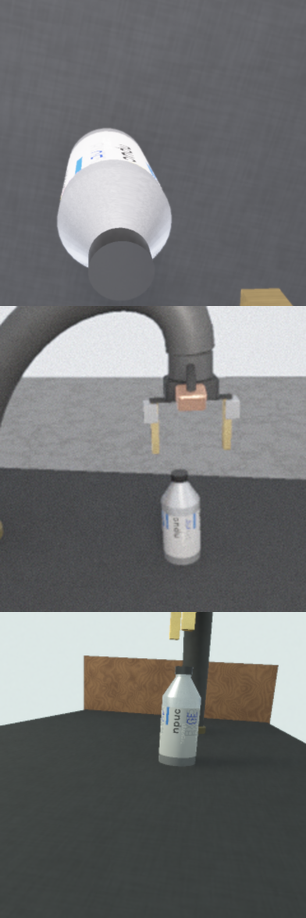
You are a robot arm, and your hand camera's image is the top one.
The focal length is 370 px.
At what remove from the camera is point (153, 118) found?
0.321m

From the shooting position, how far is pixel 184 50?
12.22 inches

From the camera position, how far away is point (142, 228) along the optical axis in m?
0.186

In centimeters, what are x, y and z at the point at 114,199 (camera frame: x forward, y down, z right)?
(19.0, 2.4, -2.0)

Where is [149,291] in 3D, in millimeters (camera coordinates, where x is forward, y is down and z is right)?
(364, 135, -5)

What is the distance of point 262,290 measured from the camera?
0.119 metres

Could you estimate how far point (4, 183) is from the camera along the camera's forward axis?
31.3cm

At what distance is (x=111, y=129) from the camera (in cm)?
31.5

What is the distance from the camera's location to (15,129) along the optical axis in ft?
0.994

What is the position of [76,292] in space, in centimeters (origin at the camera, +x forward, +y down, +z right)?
(35.2, 13.5, -7.5)

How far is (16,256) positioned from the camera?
0.333 metres

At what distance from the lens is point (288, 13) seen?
0.317 metres
